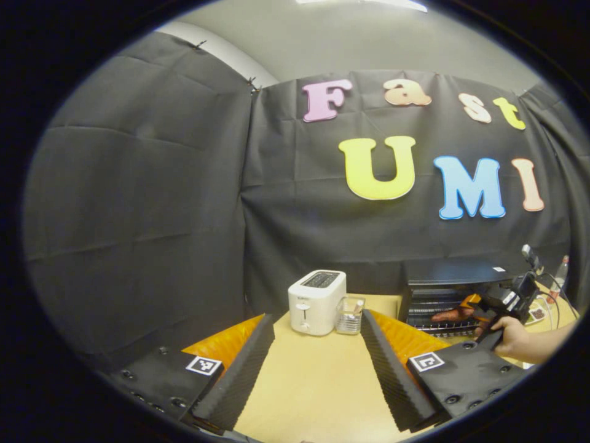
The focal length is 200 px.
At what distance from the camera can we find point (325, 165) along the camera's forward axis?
898 mm

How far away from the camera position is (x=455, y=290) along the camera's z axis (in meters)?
0.354

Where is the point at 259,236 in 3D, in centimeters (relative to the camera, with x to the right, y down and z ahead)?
(-18.5, 8.7, 99.2)

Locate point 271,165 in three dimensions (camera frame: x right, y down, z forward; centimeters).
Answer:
(-12.7, -34.0, 100.7)

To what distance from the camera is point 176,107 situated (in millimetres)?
649

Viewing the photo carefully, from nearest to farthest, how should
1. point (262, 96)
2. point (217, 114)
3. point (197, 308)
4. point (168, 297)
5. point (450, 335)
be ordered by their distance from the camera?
1. point (450, 335)
2. point (168, 297)
3. point (197, 308)
4. point (217, 114)
5. point (262, 96)

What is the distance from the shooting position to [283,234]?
953mm

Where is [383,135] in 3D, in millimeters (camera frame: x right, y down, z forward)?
(419, -483, 804)

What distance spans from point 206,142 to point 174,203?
1.243ft

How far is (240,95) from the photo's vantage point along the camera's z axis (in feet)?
3.386

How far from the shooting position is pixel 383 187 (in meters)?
0.779

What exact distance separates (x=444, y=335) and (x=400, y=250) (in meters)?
0.460

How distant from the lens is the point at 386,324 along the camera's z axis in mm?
109

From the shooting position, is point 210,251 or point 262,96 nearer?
point 210,251

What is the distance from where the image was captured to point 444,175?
0.671 m

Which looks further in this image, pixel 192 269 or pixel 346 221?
pixel 346 221

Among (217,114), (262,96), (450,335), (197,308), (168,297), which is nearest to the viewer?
(450,335)

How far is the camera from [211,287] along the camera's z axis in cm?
76.2

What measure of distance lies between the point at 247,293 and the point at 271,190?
0.677 m

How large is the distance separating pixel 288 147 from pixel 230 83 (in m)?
0.730

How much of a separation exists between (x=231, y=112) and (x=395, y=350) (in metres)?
1.267

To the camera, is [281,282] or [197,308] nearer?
[197,308]

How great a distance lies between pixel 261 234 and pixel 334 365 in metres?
0.762
